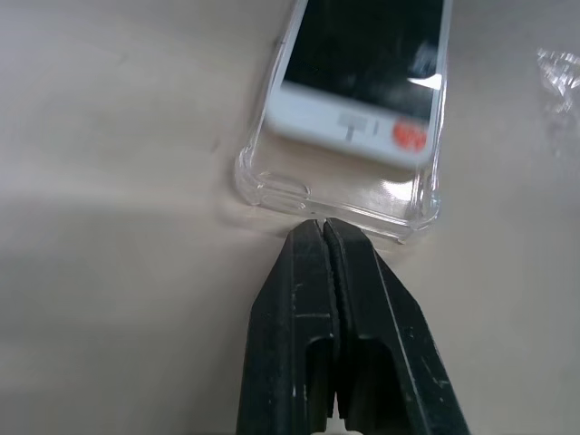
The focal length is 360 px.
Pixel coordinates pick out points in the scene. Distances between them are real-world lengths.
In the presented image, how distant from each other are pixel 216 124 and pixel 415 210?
6.7 centimetres

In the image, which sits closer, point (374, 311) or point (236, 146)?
point (374, 311)

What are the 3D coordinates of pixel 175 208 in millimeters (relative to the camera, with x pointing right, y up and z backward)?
(-33, 3, -102)

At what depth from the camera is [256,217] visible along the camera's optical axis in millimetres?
104

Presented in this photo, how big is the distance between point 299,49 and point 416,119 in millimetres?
46

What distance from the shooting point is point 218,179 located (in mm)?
107

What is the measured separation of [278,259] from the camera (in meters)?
0.081

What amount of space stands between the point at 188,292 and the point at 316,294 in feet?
0.137

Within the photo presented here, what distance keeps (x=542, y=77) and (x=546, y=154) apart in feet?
0.133

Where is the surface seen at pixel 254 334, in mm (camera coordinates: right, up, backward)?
(-6, -20, -60)

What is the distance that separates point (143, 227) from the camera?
9.9cm

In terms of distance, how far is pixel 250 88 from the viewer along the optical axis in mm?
117

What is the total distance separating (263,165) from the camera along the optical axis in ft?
0.356

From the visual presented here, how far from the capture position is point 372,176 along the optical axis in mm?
111

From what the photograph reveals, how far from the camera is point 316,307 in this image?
6.2 centimetres

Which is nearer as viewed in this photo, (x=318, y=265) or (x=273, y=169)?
(x=318, y=265)

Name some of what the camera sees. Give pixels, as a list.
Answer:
- clear case (335, 187)
